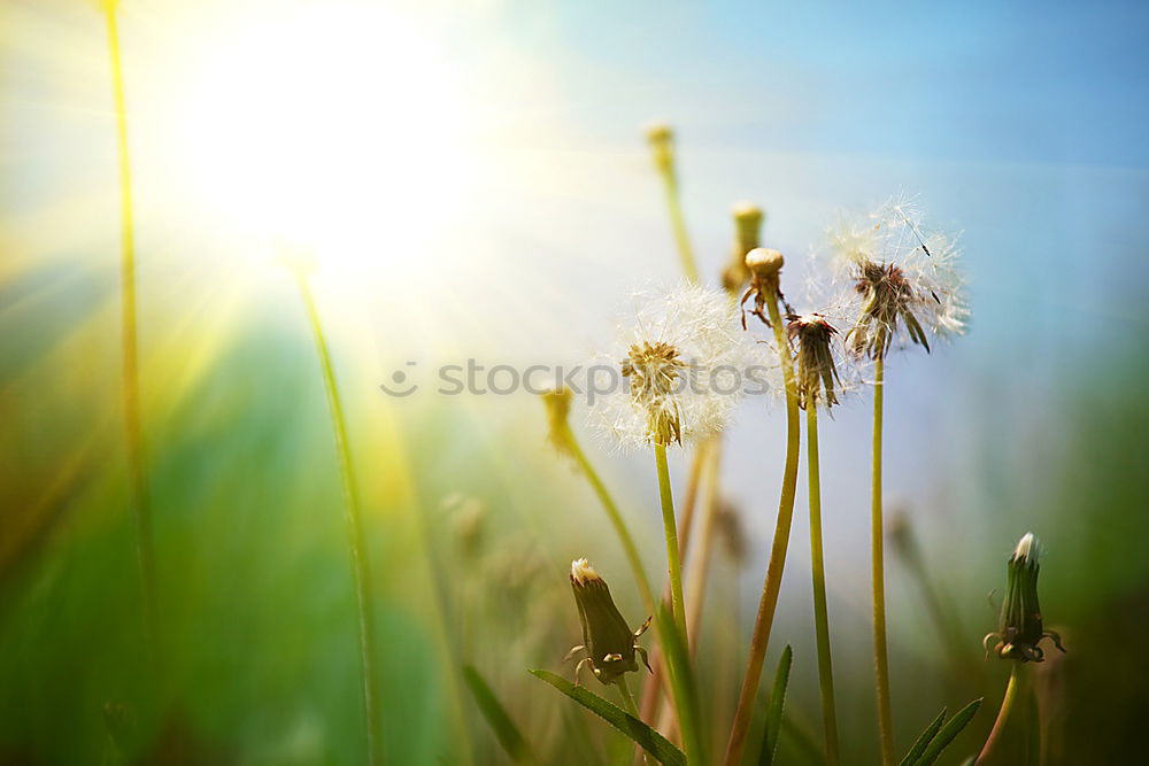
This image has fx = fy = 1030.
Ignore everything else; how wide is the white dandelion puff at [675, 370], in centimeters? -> 4.2 cm
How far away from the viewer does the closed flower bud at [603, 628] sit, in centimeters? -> 21.5 cm
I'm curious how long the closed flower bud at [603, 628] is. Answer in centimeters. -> 2.6 cm
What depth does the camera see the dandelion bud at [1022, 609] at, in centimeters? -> 22.0 cm
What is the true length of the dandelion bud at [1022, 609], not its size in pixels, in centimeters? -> 2.8 cm
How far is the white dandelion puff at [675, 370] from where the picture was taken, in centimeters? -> 24.0 cm
